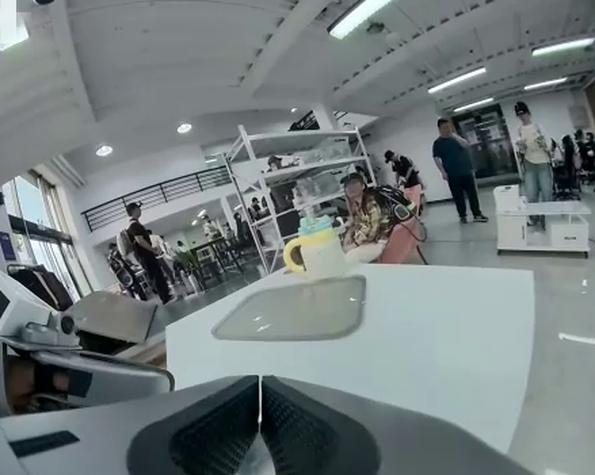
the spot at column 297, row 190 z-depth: 285.9 centimetres
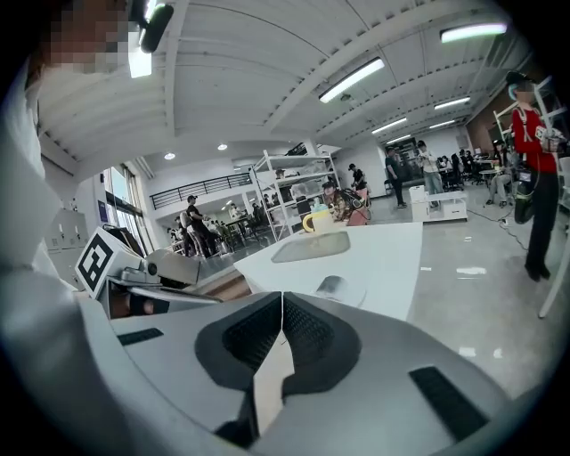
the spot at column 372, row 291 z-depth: 25.1 centimetres
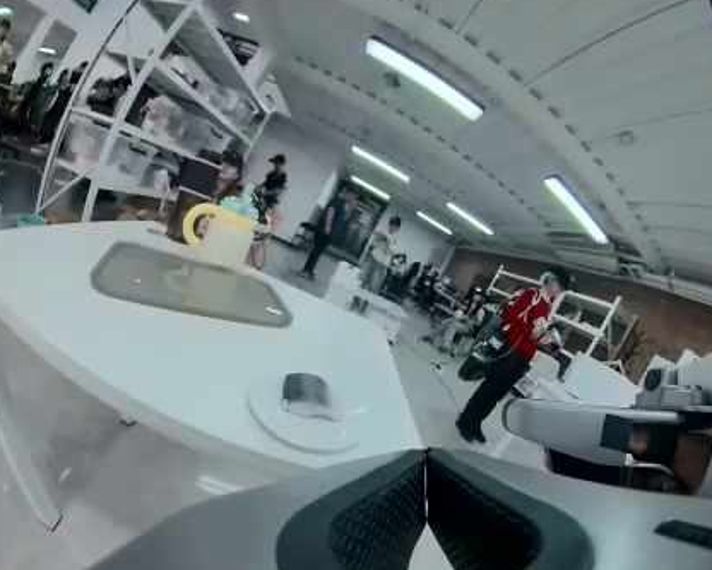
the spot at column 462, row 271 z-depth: 501.5 centimetres
